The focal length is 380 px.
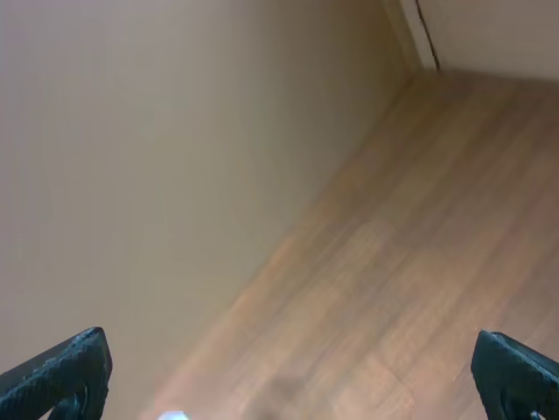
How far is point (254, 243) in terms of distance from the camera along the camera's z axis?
2.325 feet

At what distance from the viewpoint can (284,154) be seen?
0.671m

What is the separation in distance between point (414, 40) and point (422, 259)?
1.456 ft

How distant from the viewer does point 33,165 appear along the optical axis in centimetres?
47.5

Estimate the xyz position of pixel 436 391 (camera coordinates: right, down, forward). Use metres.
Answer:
(0.186, 0.215, 0.436)

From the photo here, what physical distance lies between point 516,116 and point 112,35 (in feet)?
1.908

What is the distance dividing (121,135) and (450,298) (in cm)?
48.5

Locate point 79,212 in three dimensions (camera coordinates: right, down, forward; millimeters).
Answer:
(-270, 4, 526)

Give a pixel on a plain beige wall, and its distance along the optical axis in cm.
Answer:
(106, 152), 51.3 cm

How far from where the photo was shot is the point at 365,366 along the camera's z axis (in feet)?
1.654

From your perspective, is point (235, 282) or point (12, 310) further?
point (235, 282)

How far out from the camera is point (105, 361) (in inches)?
3.74

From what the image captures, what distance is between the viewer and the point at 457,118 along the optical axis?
24.83 inches

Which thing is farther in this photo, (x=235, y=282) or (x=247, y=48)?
(x=235, y=282)

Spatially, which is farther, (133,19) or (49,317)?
(49,317)

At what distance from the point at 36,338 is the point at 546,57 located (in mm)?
863

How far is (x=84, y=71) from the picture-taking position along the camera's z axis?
46.4 centimetres

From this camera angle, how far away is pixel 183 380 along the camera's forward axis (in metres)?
0.699
